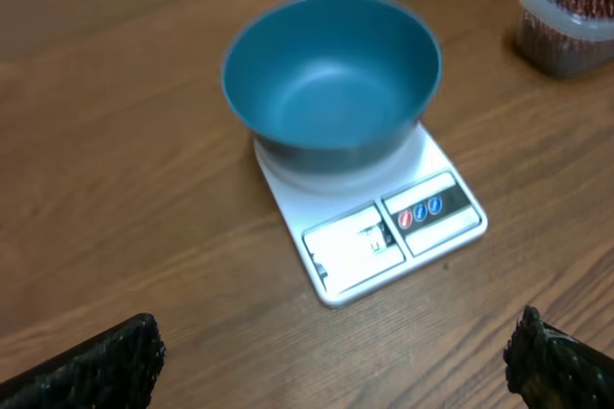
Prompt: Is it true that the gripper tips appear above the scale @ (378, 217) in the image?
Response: No.

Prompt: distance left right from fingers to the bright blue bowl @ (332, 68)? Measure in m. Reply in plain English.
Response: 0.009 meters to the left to line up with the bright blue bowl @ (332, 68).

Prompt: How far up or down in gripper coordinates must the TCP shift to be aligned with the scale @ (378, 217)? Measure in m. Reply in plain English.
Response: The TCP, moving up or down in the tool frame to center on the scale @ (378, 217), needs to go 0.073 meters down.

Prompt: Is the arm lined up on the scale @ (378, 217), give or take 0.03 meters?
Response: no

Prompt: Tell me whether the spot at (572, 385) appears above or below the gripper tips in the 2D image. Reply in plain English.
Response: The spot at (572, 385) appears below the gripper tips in the 2D image.

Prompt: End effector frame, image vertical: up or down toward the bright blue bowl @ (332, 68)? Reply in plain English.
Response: Shift up.

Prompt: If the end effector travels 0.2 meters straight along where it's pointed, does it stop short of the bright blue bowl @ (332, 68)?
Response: yes

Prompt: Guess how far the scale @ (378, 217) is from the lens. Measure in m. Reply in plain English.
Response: Around 0.308 meters.

